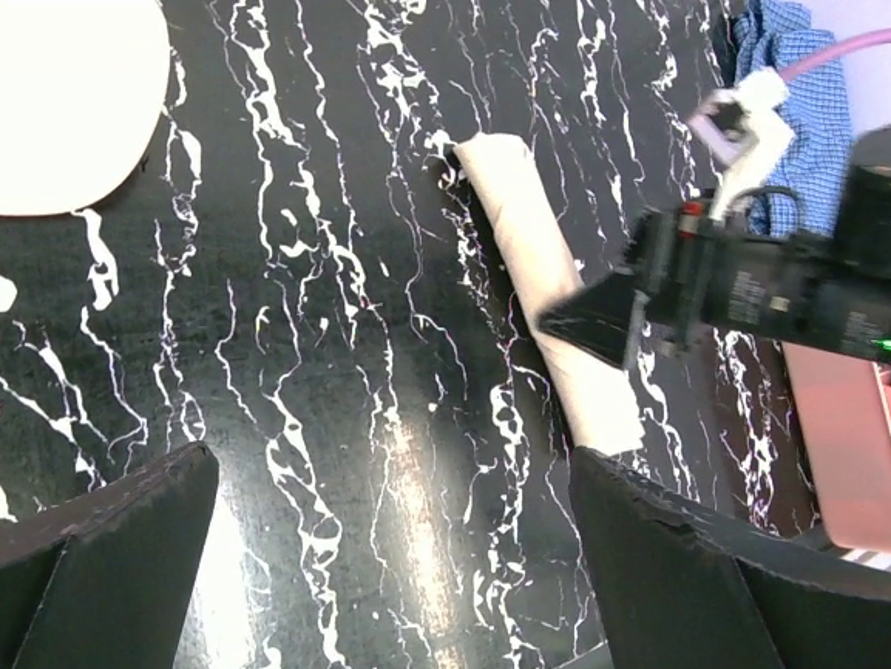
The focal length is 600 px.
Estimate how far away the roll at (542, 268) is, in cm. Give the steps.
True span ≈ 24.4 cm
Edge pixels: (488, 135), (618, 452)
Apparent span = √((618 − 488)² + (452 − 135)²) = 343 px
Distance = focal length × true span ÷ apparent span = 600 × 24.4 ÷ 343 = 42.7 cm
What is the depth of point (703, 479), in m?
0.537
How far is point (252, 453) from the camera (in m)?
0.331
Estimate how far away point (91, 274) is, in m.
0.302
